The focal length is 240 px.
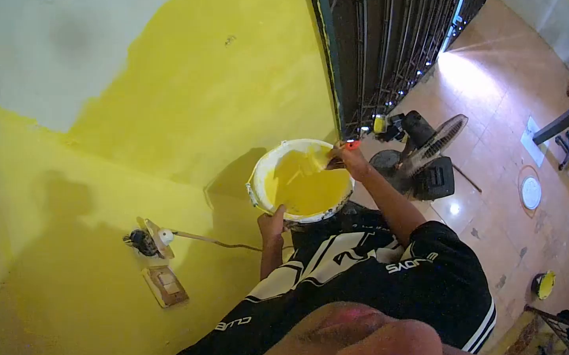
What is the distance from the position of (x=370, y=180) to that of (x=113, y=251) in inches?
22.34

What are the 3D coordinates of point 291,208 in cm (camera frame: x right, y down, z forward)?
(2.5, 10.7, 84.7)

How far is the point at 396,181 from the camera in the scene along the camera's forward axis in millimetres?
1661

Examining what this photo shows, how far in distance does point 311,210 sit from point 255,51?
0.561m

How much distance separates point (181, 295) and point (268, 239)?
0.776 feet

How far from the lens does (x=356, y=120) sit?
1.479m

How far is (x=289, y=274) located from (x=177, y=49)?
1.503ft

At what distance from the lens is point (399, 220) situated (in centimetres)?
48.0

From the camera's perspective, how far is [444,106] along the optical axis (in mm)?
1713

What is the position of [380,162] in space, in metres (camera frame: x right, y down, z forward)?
(0.715, -0.103, 1.706)

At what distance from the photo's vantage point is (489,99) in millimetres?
1586

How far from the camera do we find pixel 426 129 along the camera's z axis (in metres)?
0.856

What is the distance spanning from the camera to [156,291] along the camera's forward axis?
336 mm

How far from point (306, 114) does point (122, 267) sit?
85.6 centimetres

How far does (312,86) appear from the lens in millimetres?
824

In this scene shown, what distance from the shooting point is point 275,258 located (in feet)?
1.807

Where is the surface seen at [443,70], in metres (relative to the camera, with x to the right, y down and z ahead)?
(1.544, -0.965, 1.785)
